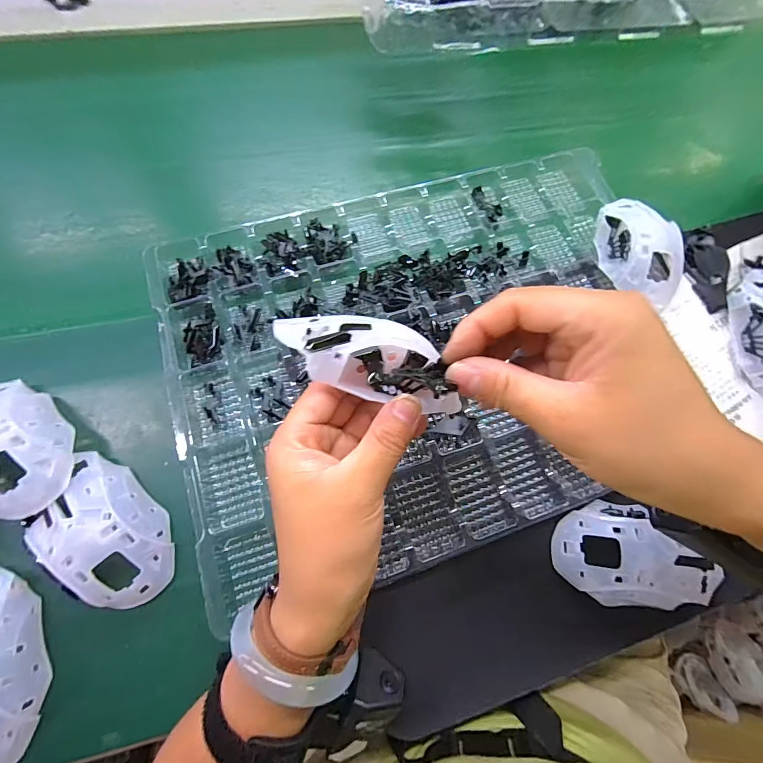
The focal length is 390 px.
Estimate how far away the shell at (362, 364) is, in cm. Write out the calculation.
Opposite edges: (272, 323), (460, 411)
Real size ≈ 10.7 cm
Size in pixels = √((460 - 272)² + (411 - 323)²) = 208 px
Depth = focal length · real size / size in pixels = 390 · 10.7 / 208 = 20.1 cm
